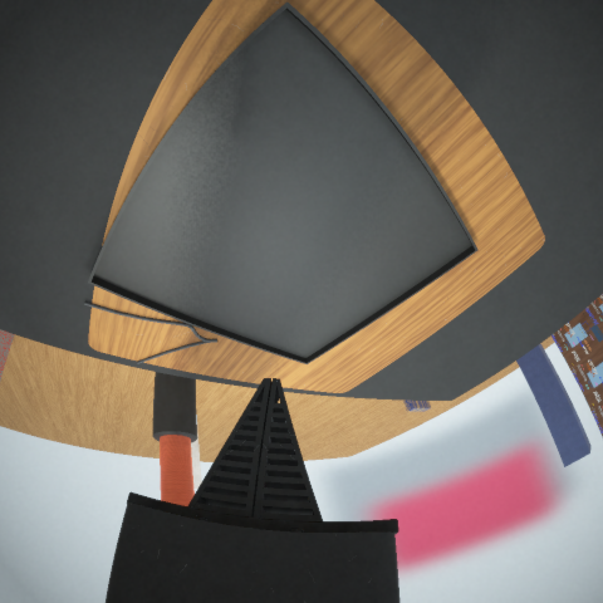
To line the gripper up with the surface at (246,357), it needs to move 6.8 cm to the left.
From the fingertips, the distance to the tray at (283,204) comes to 12.1 cm.
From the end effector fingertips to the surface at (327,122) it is 15.2 cm.
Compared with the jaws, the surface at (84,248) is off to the left.
